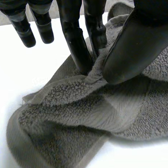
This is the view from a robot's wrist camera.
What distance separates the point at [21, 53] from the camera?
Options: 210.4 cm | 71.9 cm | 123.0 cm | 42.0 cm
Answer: 42.0 cm
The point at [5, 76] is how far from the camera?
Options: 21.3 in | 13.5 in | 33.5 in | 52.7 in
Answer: 13.5 in
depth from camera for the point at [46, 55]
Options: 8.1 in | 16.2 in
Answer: 16.2 in
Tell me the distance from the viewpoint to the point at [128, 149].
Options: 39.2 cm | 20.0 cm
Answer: 20.0 cm
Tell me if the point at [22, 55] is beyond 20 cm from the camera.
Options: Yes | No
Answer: Yes
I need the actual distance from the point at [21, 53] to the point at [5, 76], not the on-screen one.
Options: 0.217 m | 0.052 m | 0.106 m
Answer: 0.106 m
